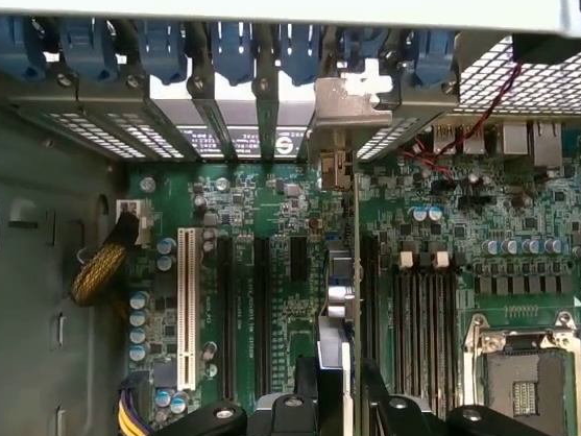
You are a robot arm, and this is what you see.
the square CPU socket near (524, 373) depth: 242 millimetres
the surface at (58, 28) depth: 117 millimetres
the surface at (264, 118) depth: 156 millimetres
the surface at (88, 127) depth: 160 millimetres
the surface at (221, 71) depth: 121 millimetres
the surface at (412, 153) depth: 236 millimetres
